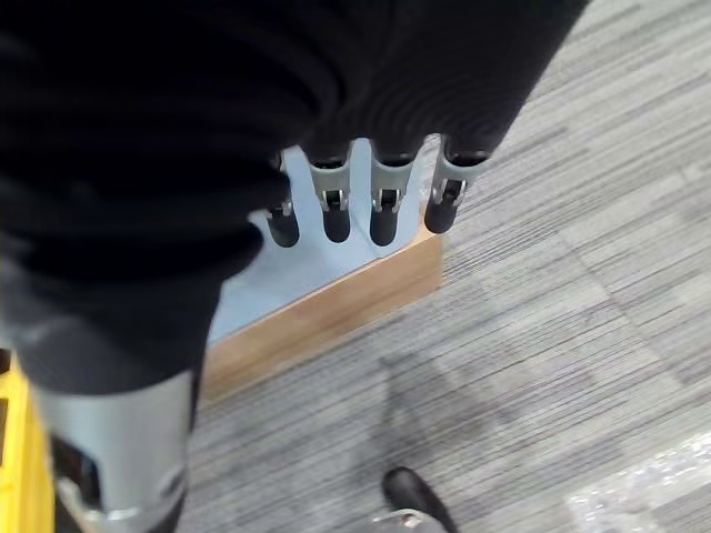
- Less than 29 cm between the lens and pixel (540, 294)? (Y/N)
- N
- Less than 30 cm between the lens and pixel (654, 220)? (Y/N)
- N
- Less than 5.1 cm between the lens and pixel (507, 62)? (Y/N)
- N
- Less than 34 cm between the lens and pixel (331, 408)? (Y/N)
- N
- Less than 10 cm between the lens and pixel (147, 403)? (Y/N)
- Y
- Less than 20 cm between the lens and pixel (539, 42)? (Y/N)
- Y
